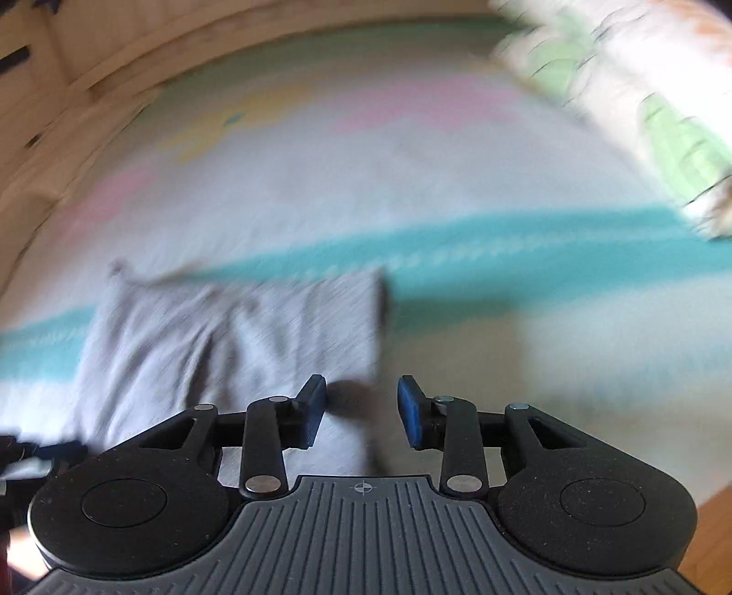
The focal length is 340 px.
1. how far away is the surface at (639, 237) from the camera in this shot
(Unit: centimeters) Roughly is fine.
roughly 29cm
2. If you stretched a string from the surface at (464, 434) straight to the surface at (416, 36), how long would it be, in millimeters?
roughly 1236mm
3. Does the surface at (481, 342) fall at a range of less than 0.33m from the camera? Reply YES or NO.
YES
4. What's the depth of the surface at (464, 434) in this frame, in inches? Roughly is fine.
roughly 3in
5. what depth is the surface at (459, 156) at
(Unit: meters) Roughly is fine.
roughly 0.41m
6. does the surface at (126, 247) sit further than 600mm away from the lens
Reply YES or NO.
NO
